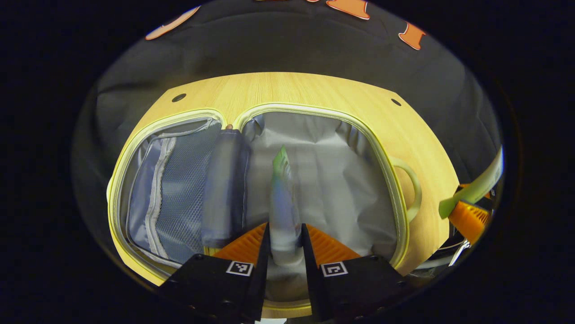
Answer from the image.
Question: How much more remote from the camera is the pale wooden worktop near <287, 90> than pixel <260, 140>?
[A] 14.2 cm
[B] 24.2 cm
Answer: [A]

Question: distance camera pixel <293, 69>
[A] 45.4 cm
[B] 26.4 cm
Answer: [A]

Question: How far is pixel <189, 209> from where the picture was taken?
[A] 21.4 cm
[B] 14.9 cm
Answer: [B]

